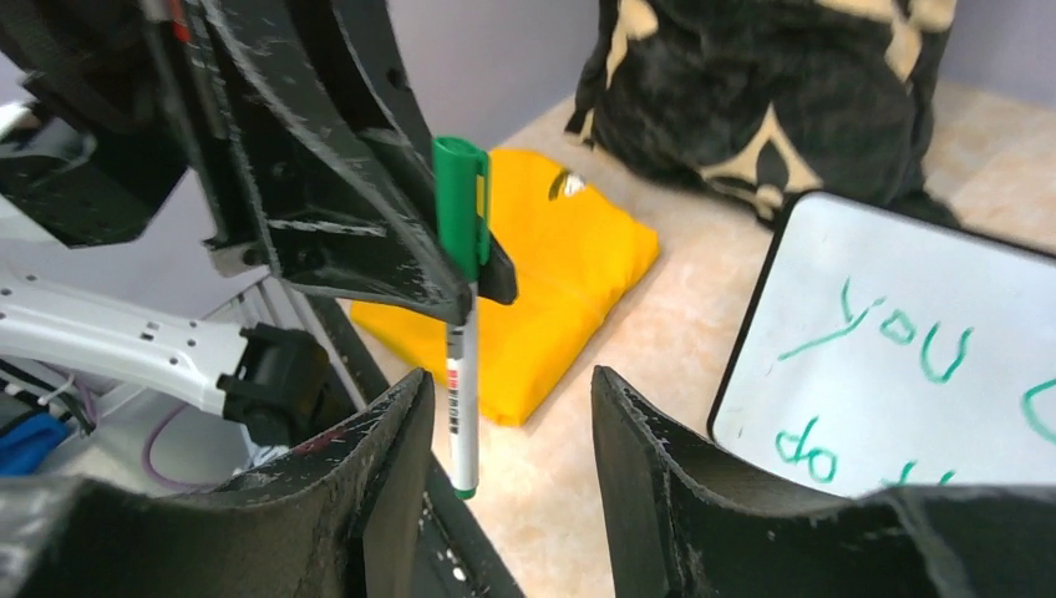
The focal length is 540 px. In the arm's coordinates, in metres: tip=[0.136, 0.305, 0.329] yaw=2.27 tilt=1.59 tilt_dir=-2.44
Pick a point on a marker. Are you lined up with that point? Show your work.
Marker: pixel (460, 158)
Where the gripper would land if it went straight down: below the picture
Gap right in the picture ≈ -0.001 m
Gap up in the picture ≈ 0.035 m
Picture right, in the arm's axes = (cos(yaw), sin(yaw)) = (cos(2.27), sin(2.27)) = (-0.644, 0.765)
Picture up, in the arm's axes = (-sin(yaw), cos(yaw)) = (-0.765, -0.644)
Move = gap right × picture right + gap up × picture up = -0.001 × (-0.644, 0.765) + 0.035 × (-0.765, -0.644) = (-0.026, -0.023) m
New position = tip + move = (0.136, 0.305) + (-0.026, -0.023) = (0.110, 0.282) m
Length of the move = √((-0.026)² + (-0.023)²) = 0.035 m
Lined up (within 0.02 m)? 0.035 ≥ 0.02, so no
